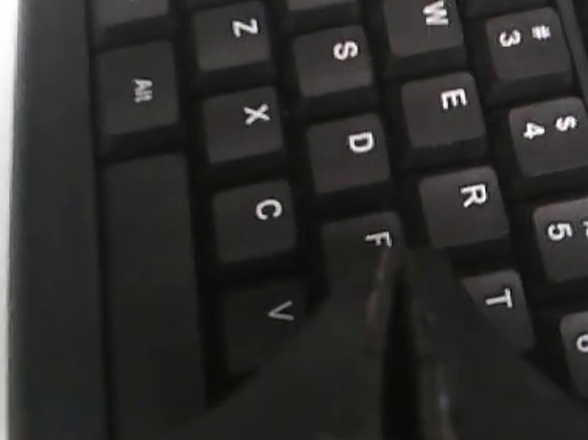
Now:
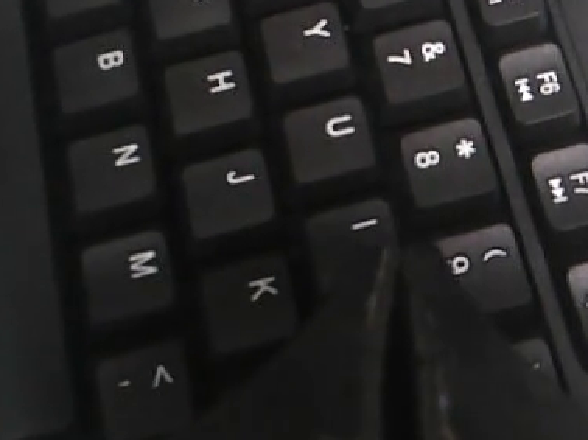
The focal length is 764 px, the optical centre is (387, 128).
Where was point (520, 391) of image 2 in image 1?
on the gripper
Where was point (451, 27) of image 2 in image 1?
out of view
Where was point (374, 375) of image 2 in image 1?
on the gripper
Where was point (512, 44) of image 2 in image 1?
out of view
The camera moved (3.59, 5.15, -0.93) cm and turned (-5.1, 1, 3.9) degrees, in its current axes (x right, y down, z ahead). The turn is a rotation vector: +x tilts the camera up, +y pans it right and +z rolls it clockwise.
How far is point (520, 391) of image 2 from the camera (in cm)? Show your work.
Match in image 1: it moves with the camera, so can't triangulate
Depth by eye: about 7.5 cm
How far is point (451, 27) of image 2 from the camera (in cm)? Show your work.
Match in image 1: out of view, so can't triangulate
Depth by eye: about 14.0 cm
